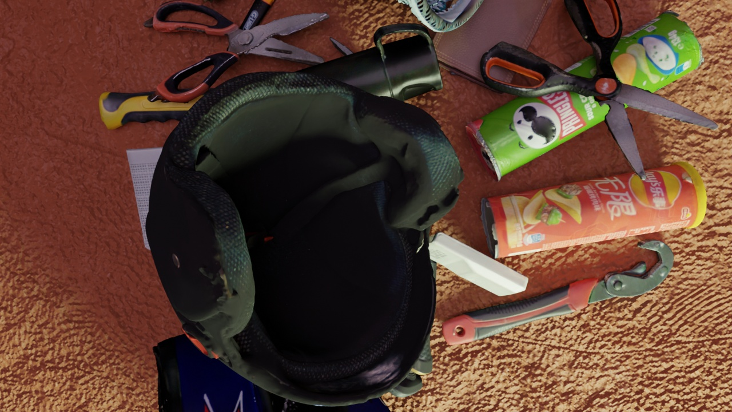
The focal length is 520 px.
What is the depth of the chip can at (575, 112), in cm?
55.7
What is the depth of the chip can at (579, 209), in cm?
56.8
